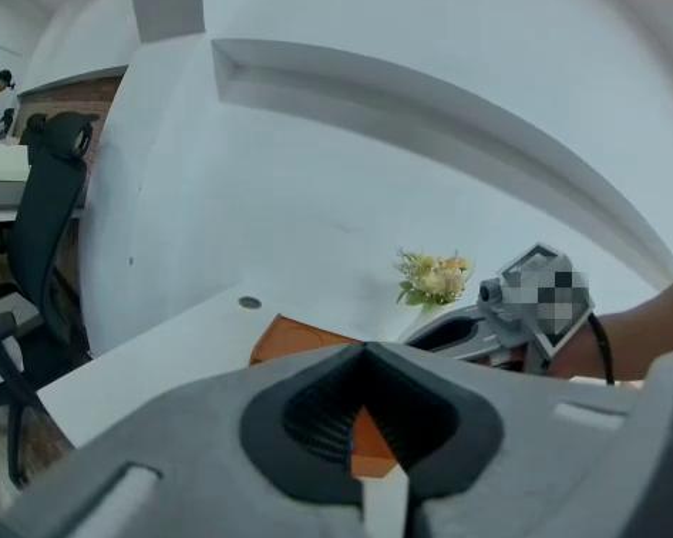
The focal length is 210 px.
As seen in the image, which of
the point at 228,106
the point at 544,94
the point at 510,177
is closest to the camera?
the point at 544,94

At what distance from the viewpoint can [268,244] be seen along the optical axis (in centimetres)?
67.9

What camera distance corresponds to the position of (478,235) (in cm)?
58.4

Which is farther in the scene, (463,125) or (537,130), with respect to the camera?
(463,125)

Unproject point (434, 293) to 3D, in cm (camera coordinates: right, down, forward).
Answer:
(21.6, 5.9, 44.7)

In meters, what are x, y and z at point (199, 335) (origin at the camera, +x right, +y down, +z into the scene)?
(-0.294, 0.146, 0.429)

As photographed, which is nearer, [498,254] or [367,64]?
[367,64]

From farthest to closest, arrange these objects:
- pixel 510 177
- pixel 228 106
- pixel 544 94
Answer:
pixel 228 106, pixel 510 177, pixel 544 94

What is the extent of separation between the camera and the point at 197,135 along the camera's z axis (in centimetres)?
59.5

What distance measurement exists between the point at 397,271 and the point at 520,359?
1.639 ft

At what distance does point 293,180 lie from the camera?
625mm

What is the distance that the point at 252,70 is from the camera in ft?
1.833

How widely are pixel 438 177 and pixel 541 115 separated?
0.354 meters

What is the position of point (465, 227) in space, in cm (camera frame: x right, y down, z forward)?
(40.2, -12.5, 58.5)

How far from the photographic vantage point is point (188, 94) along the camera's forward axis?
0.475 meters

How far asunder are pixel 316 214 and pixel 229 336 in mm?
405

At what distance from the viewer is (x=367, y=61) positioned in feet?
1.296

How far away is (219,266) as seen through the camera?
0.721 meters

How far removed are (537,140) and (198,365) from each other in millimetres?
985

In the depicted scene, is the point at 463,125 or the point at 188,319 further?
the point at 463,125

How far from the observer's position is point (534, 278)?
14.2 cm

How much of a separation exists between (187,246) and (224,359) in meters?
0.531

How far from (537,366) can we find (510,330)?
0.041 metres
